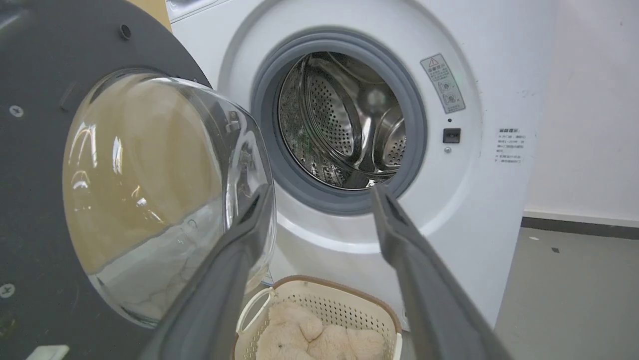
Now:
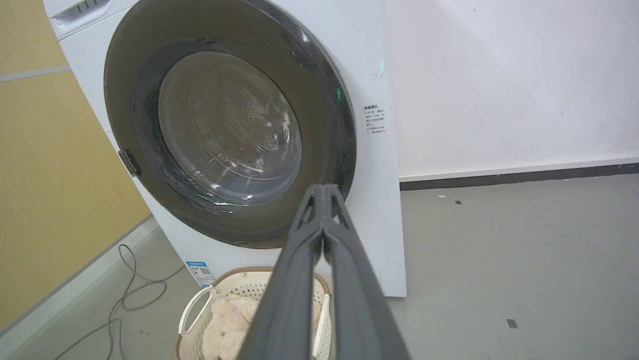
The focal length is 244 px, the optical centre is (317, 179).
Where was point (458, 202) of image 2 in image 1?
[555, 249]
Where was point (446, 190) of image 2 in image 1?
[541, 232]
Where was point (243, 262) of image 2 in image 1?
[305, 269]
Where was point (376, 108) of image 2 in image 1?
[516, 132]
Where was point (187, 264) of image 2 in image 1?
hidden
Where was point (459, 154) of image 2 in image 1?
[566, 192]
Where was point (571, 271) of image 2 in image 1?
out of view
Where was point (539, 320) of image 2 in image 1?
out of view
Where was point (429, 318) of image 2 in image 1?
out of view
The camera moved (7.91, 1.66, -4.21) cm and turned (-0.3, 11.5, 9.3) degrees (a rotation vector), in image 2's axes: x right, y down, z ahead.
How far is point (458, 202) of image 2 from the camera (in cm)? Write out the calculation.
Same point in image 1: (555, 249)
Lens distortion: too large to triangulate
Depth by eye ≈ 88.5 cm
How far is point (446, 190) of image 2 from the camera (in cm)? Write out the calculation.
Same point in image 1: (541, 232)
Lens distortion: too large to triangulate
Depth by eye ≈ 95.9 cm
